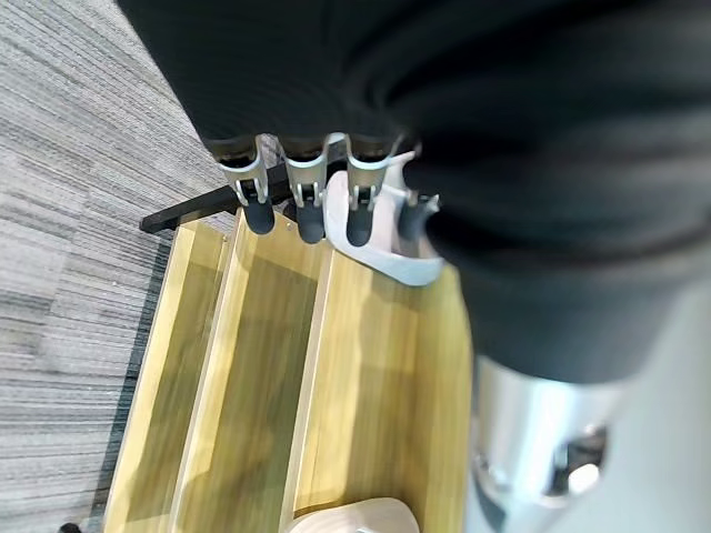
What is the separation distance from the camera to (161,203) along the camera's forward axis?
0.63m

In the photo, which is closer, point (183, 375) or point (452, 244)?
point (452, 244)

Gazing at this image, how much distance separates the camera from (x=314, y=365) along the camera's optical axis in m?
0.33

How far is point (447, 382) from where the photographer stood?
1.466 ft

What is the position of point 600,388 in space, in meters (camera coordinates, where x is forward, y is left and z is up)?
(0.067, -0.045, -0.019)

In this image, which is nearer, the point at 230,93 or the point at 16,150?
the point at 230,93

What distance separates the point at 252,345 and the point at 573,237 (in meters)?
0.46

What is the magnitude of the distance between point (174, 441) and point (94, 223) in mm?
368

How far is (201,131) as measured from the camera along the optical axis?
0.08 metres

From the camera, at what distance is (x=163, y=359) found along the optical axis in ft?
1.78

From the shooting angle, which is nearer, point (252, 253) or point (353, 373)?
point (353, 373)

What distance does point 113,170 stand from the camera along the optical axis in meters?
0.57

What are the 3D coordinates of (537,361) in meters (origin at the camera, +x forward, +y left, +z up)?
(0.064, -0.032, -0.013)

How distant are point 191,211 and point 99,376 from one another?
31.4 cm

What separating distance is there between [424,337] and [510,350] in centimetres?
42.7

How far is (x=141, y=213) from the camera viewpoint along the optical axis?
605mm

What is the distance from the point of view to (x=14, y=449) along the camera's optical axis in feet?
1.56

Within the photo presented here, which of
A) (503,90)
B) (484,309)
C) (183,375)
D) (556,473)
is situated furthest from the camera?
(183,375)

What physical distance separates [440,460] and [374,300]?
21.3cm

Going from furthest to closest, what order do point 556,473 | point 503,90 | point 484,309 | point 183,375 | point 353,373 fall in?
point 183,375
point 353,373
point 556,473
point 484,309
point 503,90

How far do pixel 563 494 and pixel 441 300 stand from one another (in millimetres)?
391

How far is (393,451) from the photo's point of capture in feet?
1.44

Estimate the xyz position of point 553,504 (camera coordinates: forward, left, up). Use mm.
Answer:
(97, -52, -60)
